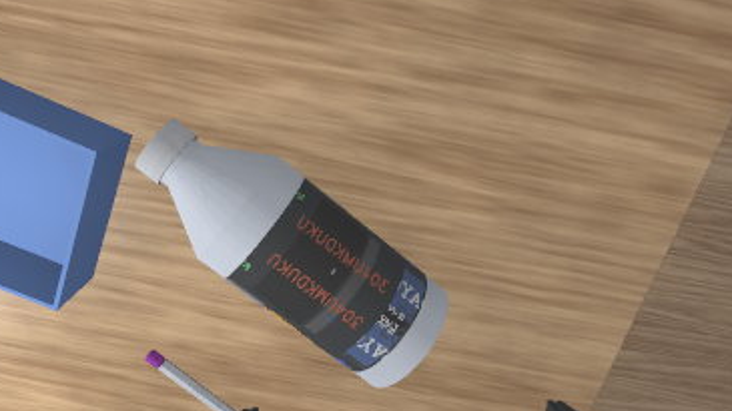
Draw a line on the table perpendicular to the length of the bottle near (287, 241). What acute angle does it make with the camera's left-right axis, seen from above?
approx. 50°
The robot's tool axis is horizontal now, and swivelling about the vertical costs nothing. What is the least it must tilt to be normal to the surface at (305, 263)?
approx. 69°
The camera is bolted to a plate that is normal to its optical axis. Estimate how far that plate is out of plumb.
approx. 70°
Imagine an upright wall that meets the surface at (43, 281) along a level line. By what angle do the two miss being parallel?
approx. 0°
